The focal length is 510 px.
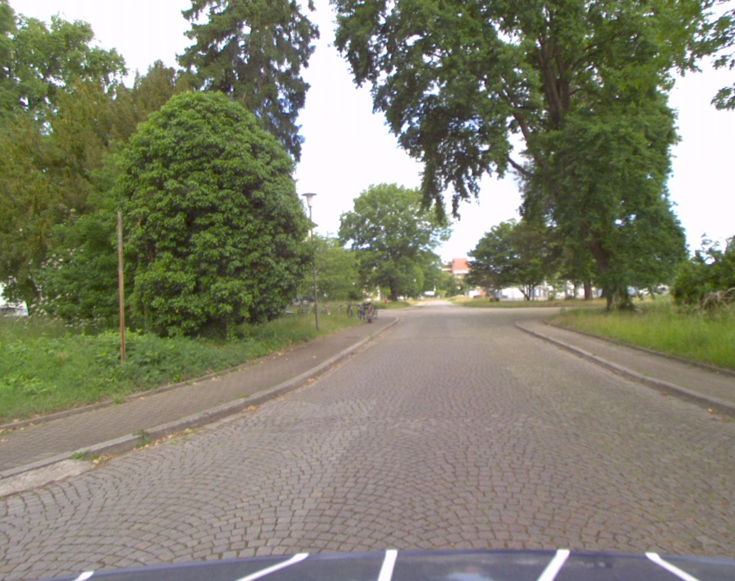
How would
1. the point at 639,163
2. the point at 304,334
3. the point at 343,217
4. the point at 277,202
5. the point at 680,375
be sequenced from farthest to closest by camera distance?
the point at 343,217, the point at 639,163, the point at 304,334, the point at 277,202, the point at 680,375

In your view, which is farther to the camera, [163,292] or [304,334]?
[304,334]

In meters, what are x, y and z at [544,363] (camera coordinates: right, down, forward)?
(4.31, 1.76, 12.07)

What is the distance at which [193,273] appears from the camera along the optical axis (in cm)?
1284

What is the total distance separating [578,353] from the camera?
13048mm

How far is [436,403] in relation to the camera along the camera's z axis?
7.70 m

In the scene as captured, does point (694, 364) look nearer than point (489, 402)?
No

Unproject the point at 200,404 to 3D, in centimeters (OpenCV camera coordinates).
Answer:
(-265, 182, 825)

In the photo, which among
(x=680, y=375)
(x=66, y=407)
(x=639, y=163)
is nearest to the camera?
(x=66, y=407)

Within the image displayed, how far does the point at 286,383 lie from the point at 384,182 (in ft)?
213

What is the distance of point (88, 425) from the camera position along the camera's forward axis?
708 centimetres

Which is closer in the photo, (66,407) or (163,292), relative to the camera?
(66,407)

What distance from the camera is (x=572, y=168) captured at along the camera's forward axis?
67.8ft

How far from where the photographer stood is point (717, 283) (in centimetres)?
1720

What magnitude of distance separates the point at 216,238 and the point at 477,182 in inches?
1060

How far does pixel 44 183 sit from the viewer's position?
19.9 meters

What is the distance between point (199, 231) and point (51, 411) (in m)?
6.46

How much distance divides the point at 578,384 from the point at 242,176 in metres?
9.02

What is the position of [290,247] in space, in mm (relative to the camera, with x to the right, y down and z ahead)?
(-2011, -1135, 13653)

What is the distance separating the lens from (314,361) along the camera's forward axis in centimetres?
1301

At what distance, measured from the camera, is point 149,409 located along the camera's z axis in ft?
25.9

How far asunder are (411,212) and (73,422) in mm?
67210

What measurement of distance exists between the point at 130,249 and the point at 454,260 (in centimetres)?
6690
